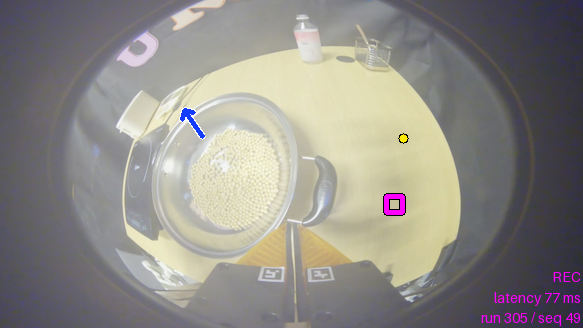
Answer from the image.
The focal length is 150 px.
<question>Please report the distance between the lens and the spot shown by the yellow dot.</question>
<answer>I'd say 215 mm.</answer>
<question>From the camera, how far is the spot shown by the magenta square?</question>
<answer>182 mm.</answer>
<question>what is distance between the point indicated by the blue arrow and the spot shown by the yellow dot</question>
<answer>Estimated: 607 mm.</answer>
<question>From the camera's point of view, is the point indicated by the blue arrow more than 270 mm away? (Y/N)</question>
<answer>Y</answer>
